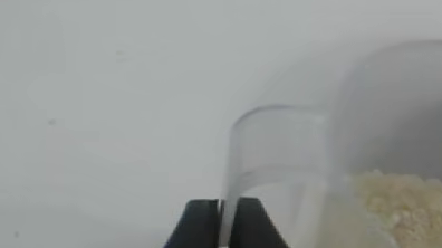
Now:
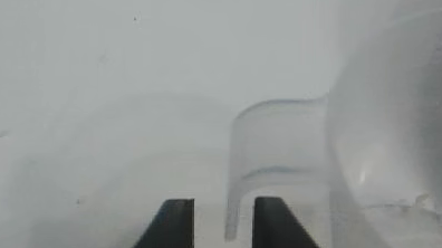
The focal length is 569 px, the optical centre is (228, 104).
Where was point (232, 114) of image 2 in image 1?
out of view
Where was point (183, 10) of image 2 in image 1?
[98, 223]
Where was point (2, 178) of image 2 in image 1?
out of view
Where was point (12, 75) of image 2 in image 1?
out of view
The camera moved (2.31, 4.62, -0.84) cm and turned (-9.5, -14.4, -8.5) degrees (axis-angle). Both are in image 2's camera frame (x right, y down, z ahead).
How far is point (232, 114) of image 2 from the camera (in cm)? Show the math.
Same point in image 1: out of view, so can't triangulate
Depth ≈ 22.0 cm
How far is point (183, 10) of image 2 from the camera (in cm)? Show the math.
Same point in image 1: (98, 223)
Lens distortion: small
Without the rotation = (98, 223) rotated by (9.5, 14.4, 8.5) degrees = (236, 116)
Disparity in y = 116 - 10 = 106 px
Pixels from centre = 116 - 104 = 12 px
Depth = (focal length · move down - pixels from centre · move ahead) / disparity = (569 · 4.62 - 12 · (-0.84)) / 106 = (2628.78 - (-10.08)) / 106 = 2638.86 / 106 = 24.9 cm
